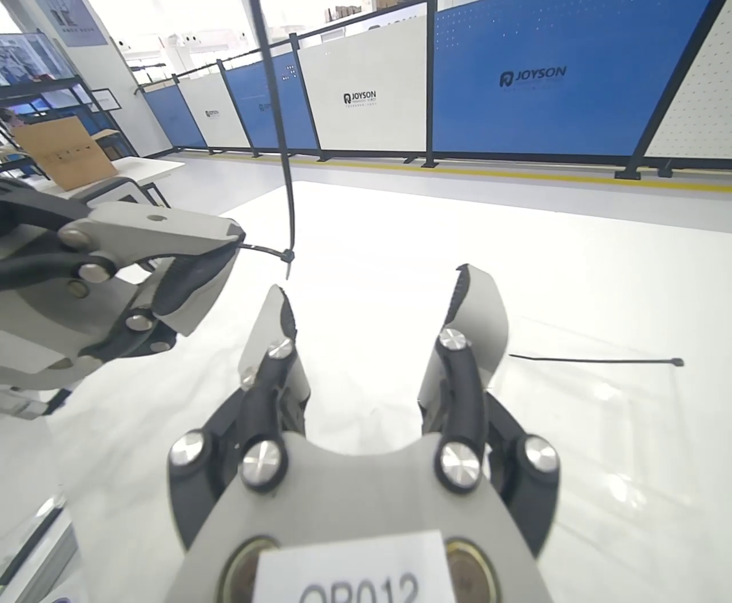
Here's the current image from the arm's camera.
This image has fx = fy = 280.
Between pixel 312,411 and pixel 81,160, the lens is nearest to pixel 312,411.
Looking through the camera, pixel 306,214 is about 514 millimeters away.
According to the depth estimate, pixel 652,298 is 257 millimeters from the camera.
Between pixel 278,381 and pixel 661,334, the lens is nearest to pixel 278,381.
